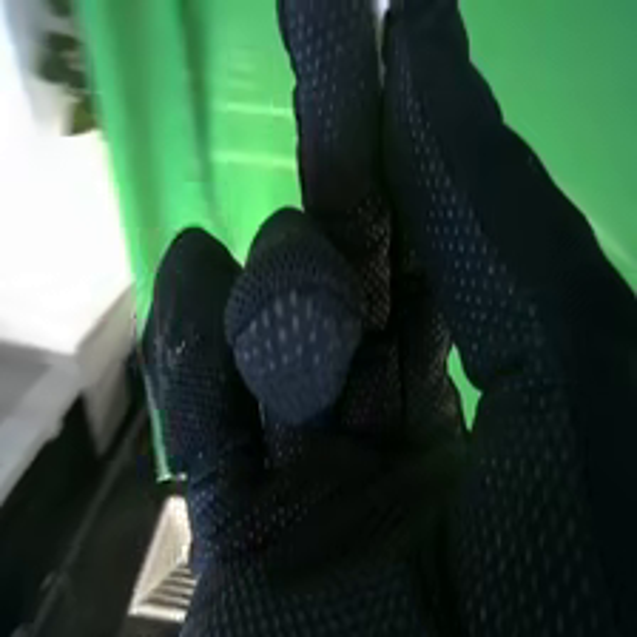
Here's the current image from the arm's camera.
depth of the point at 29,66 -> Looks like 90.7 inches.
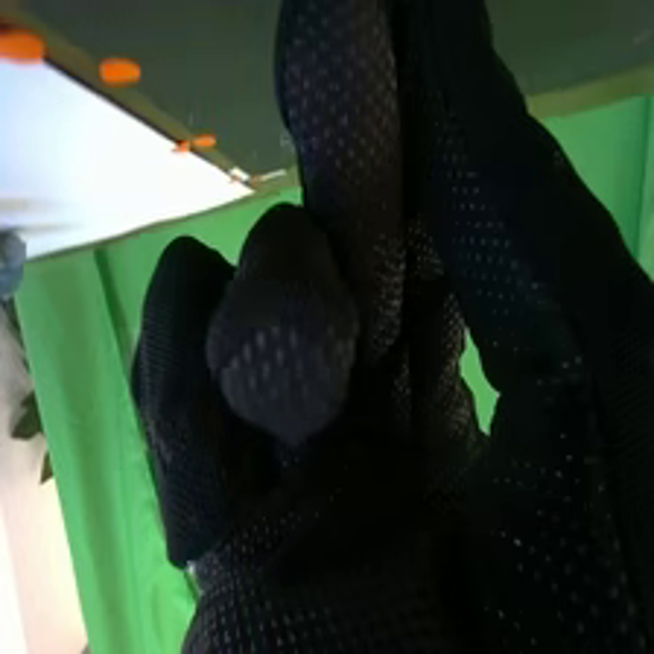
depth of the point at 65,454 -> Looks like 34.5 inches.
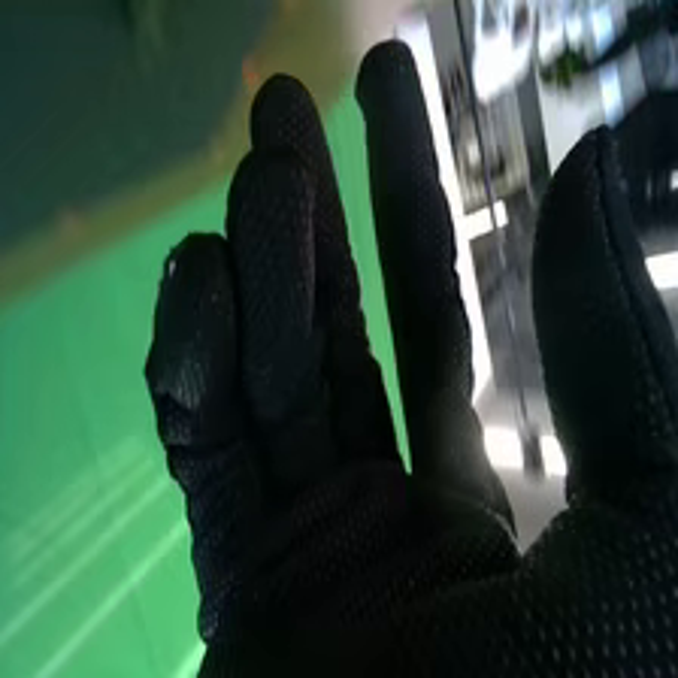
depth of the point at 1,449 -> Looks like 21.9 inches.
